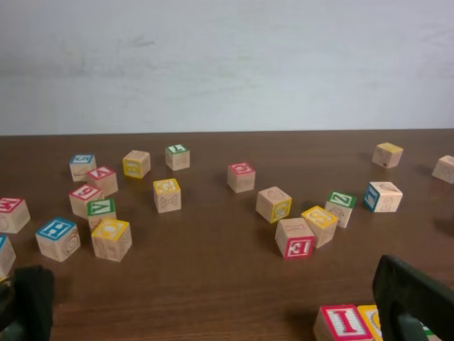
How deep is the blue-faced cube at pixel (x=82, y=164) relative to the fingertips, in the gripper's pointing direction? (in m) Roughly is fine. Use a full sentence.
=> The approach-axis offset between the TCP and the blue-faced cube at pixel (x=82, y=164) is 0.34m.
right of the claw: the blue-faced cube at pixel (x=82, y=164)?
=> No
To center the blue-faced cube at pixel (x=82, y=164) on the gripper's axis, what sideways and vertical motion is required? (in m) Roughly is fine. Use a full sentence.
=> To center the blue-faced cube at pixel (x=82, y=164) on the tool axis, the gripper moves 0.18m to the left and 0.12m down.
